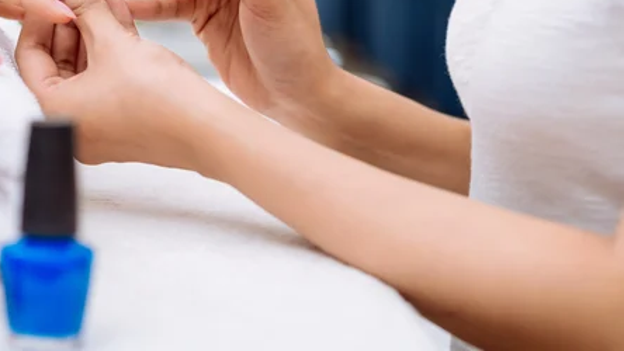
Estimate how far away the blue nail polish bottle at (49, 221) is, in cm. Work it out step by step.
Opposite edges: (47, 120), (45, 347)
Real size: about 6.9 cm
Size in pixels = sqrt((47 - 45)^2 + (347 - 120)^2) = 227 px
Focal length: about 1850 px
Distance from the camera = focal length * real size / size in pixels = 1850 * 6.9 / 227 = 56.2 cm
